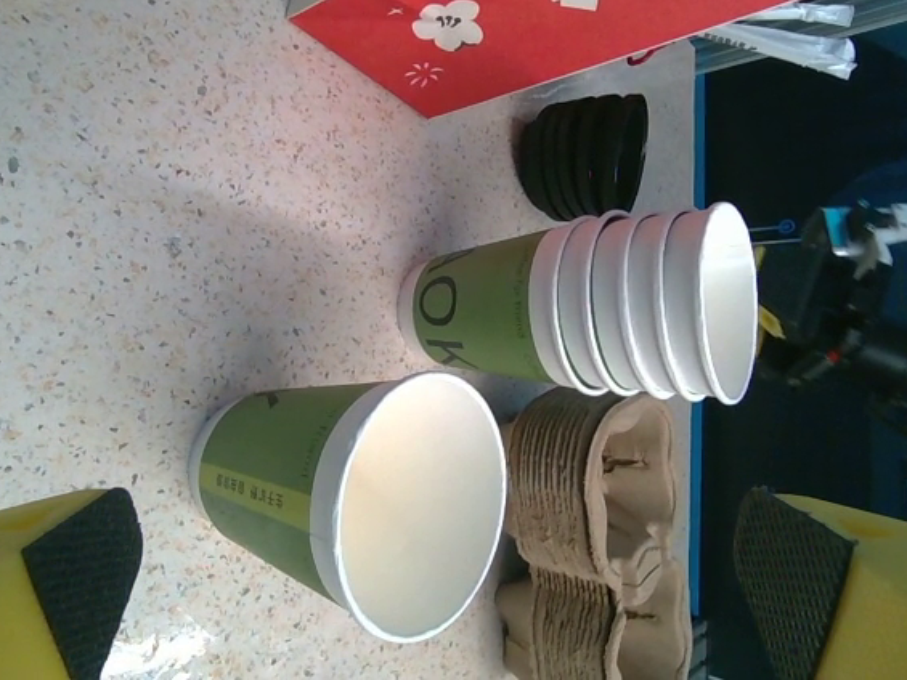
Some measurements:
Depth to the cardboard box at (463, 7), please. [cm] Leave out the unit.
29.9

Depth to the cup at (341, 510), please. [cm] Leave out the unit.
18.0

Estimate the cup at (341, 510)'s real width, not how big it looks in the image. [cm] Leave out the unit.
8.0

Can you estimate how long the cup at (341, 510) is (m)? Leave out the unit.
0.115

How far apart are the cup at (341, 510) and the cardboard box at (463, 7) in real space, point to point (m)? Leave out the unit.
0.237

